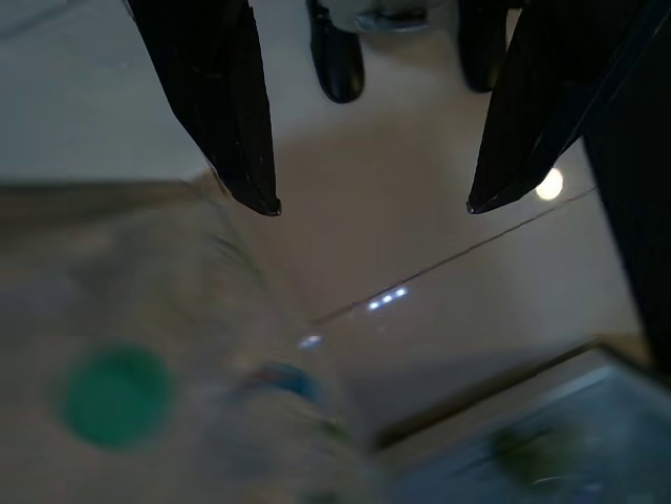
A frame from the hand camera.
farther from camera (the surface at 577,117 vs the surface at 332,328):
the surface at 332,328
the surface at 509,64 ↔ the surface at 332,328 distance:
64 centimetres
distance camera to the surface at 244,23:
7 centimetres
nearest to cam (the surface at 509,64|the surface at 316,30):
the surface at 509,64
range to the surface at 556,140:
8 centimetres
